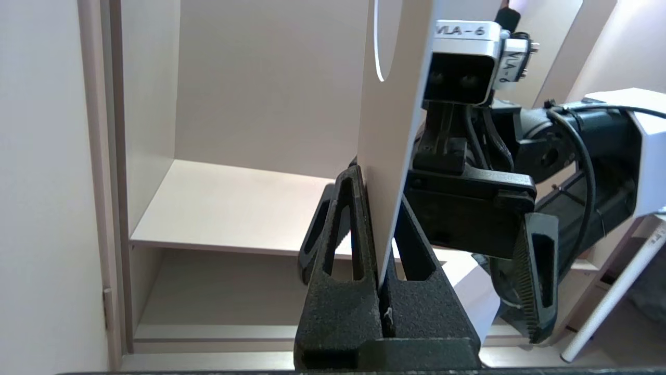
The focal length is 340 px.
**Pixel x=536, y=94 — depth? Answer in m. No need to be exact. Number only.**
1.13

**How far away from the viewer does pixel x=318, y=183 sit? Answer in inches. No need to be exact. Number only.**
51

